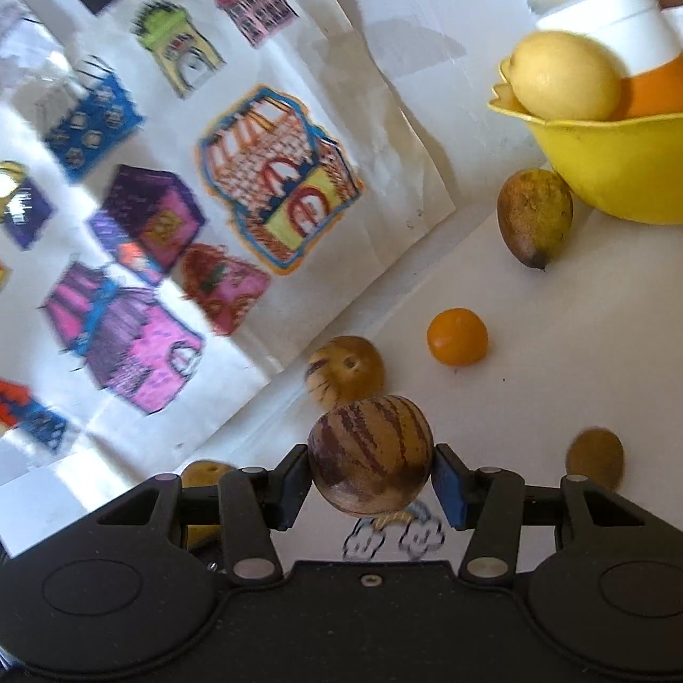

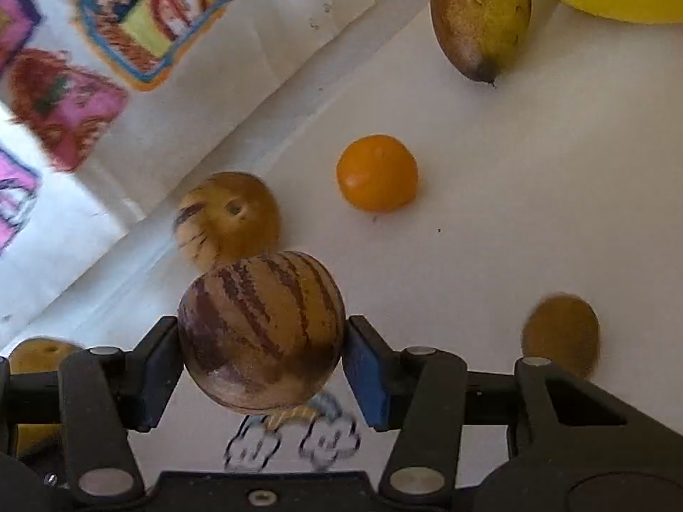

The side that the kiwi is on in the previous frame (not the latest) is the right.
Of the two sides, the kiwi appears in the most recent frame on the right.
